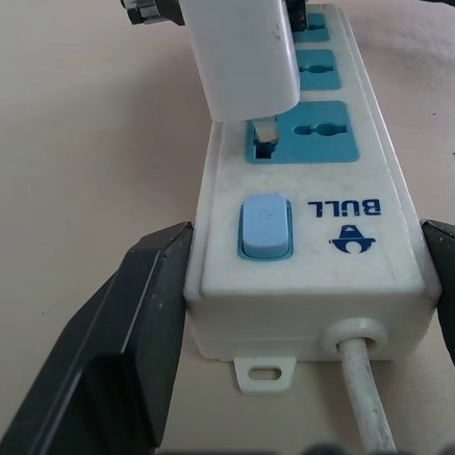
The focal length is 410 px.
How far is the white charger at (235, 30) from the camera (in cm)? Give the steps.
Actual size ≈ 2.3 cm
Edges: (191, 43), (287, 17)
Size in pixels = √((287 - 191)² + (43 - 17)²) = 99 px
Depth = focal length · actual size / size in pixels = 410 · 2.3 / 99 = 9.5 cm
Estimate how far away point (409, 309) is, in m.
0.091
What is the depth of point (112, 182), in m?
0.157
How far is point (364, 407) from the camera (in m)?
0.084
